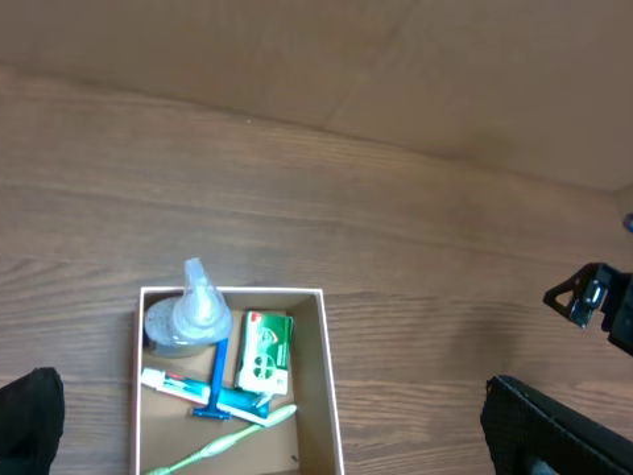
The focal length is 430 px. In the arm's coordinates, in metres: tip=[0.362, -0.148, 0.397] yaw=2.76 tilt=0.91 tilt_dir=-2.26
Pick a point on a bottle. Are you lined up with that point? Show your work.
Bottle: pixel (189, 318)
Spot straight below the gripper: (138, 410)
Gap right in the image ≈ 0.023 m
Gap up in the image ≈ 0.069 m
Image right, in the arm's axes = (cos(yaw), sin(yaw)) = (cos(2.76), sin(2.76)) = (-0.928, 0.372)
Image up, in the arm's axes = (-sin(yaw), cos(yaw)) = (-0.372, -0.928)
Move = gap right × image right + gap up × image up = 0.023 × (-0.928, 0.372) + 0.069 × (-0.372, -0.928) = (-0.047, -0.055) m
Goal = tip + move = (0.362, -0.148) + (-0.047, -0.055) = (0.315, -0.203) m
Distance to move = √((-0.047)² + (-0.055)²) = 0.072 m
Lined up (within 0.02 m)? 0.072 ≥ 0.02, so no
